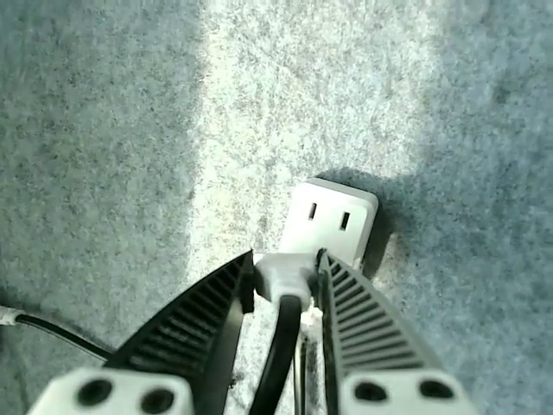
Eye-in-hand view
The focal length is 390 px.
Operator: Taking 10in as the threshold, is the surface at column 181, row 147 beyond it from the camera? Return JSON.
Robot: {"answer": false}
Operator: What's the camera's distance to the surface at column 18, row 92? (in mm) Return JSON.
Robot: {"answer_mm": 199}
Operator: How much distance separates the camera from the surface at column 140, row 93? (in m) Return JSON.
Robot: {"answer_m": 0.177}
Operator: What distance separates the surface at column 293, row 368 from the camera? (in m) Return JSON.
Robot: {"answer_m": 0.172}
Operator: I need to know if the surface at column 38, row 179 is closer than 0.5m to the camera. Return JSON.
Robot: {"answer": true}
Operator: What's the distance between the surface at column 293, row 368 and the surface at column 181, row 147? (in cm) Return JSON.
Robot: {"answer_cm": 11.0}
